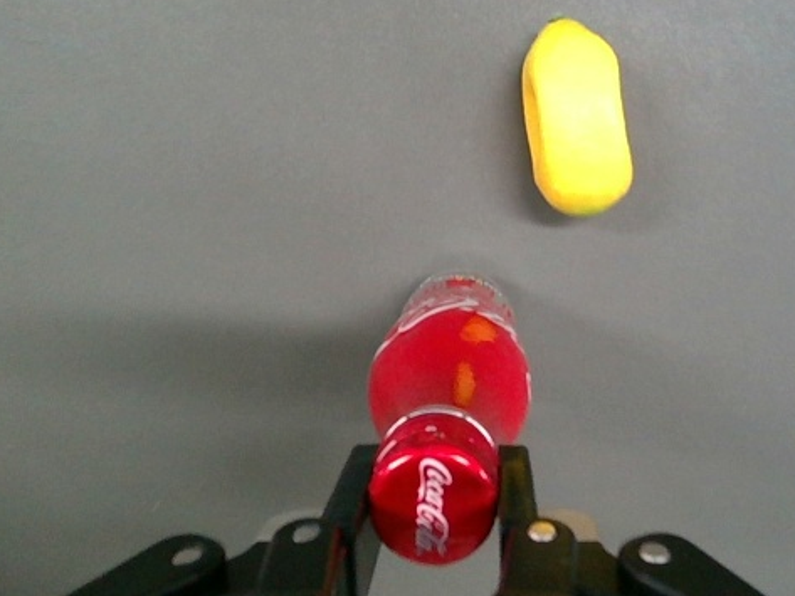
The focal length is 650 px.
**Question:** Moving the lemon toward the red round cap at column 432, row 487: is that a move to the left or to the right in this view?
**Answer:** Left

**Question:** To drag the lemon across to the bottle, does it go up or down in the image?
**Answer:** Down

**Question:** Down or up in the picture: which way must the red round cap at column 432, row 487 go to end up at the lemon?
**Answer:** Up

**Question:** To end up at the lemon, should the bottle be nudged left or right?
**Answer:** Right

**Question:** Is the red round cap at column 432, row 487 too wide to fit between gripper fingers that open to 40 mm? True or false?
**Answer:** False

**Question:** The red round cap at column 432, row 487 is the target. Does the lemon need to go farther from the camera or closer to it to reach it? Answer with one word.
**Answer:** Closer

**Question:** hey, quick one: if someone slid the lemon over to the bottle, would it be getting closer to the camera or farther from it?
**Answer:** Closer

